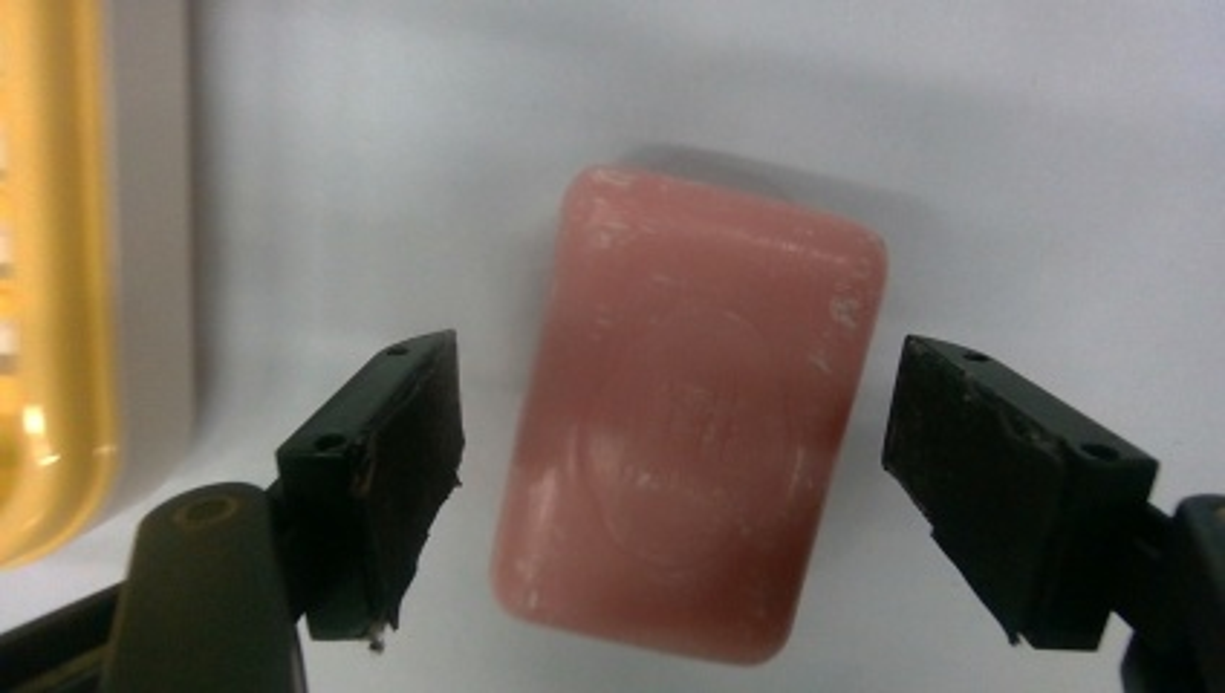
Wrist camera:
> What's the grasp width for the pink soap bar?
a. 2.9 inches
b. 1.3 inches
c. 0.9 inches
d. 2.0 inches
d. 2.0 inches
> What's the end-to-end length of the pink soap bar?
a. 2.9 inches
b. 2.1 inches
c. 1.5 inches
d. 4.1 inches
a. 2.9 inches
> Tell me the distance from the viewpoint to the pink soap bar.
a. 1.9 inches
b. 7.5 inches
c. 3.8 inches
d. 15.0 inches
c. 3.8 inches
